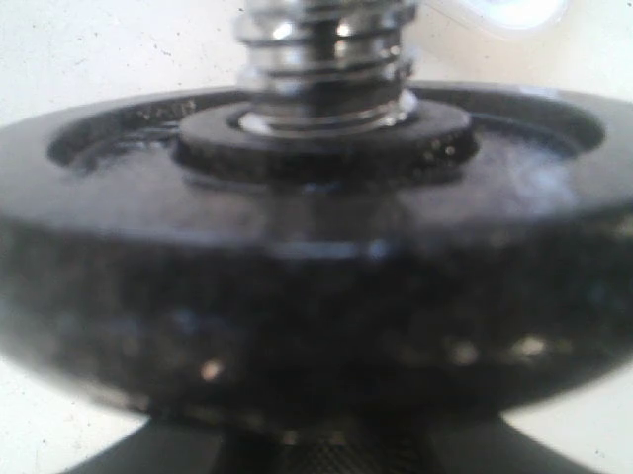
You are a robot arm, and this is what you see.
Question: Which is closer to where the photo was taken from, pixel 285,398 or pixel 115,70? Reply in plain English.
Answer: Comparing pixel 285,398 and pixel 115,70, the smaller distance from the camera belongs to pixel 285,398.

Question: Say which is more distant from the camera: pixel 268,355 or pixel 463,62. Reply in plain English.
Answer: In terms of distance to the camera, between pixel 268,355 and pixel 463,62 the larger belongs to pixel 463,62.

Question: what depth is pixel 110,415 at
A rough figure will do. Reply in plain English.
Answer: The estimated depth of pixel 110,415 from the camera is 17 centimetres.

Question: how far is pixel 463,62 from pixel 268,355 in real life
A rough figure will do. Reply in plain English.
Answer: Straight-line distance, pixel 268,355 to pixel 463,62: 16 centimetres.

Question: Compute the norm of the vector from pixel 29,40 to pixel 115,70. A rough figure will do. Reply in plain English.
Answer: In the real scene, pixel 29,40 and pixel 115,70 are separated by 3 centimetres, point to point.

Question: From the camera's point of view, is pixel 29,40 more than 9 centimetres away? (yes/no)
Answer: Yes.

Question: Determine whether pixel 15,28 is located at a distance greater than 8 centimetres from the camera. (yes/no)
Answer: Yes.

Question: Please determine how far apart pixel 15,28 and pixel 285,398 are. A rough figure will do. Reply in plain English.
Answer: The distance from pixel 15,28 to pixel 285,398 is 15 centimetres.

